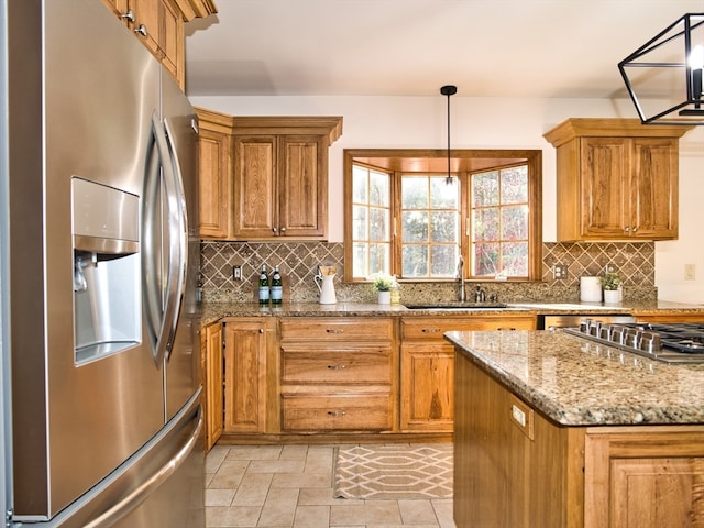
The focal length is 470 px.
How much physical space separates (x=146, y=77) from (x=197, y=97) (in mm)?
2845

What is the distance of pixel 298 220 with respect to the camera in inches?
134

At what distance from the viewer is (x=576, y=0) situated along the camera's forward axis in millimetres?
2449

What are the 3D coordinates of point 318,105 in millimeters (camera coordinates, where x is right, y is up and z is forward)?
(-272, 1290, 3775)

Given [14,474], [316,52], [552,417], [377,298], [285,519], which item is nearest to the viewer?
[14,474]

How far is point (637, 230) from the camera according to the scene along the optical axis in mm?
3506

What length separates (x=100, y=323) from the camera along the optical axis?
1095 millimetres

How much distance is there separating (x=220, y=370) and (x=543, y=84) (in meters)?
3.17

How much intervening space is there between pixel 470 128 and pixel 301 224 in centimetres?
163

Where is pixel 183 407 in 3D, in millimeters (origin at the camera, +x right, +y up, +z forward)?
(-518, -441, 1429)

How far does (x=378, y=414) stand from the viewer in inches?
123

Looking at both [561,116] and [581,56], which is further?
[561,116]

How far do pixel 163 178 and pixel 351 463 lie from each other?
89.0 inches

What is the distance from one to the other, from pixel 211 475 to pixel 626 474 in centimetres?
234

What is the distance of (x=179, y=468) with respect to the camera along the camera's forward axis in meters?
1.38

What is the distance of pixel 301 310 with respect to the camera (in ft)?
10.4

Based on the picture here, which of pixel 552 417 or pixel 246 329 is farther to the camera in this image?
pixel 246 329

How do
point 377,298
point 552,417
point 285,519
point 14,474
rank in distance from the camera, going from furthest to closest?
point 377,298
point 285,519
point 552,417
point 14,474

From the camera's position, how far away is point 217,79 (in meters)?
3.47

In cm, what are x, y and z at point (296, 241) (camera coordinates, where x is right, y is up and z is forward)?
(-43, 18, 363)

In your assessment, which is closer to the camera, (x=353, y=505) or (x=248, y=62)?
(x=353, y=505)

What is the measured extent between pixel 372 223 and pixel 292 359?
143 cm

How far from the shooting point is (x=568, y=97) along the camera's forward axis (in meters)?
3.84
